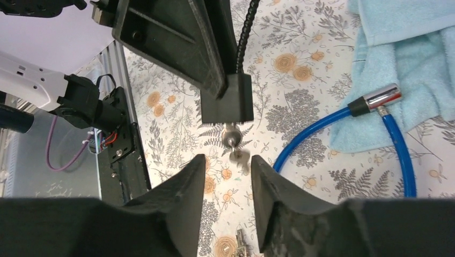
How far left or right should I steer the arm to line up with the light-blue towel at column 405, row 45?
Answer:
245 mm right
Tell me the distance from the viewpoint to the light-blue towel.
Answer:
319 mm
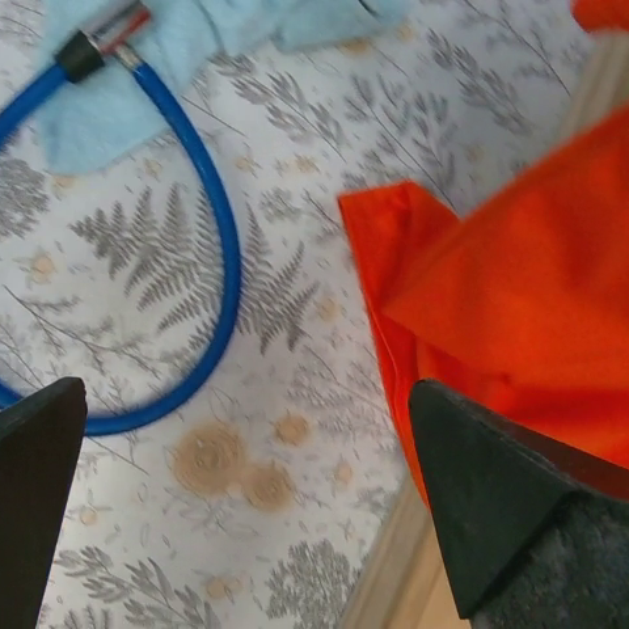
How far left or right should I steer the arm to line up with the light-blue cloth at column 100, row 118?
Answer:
87 mm left
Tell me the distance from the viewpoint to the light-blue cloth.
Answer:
330 mm
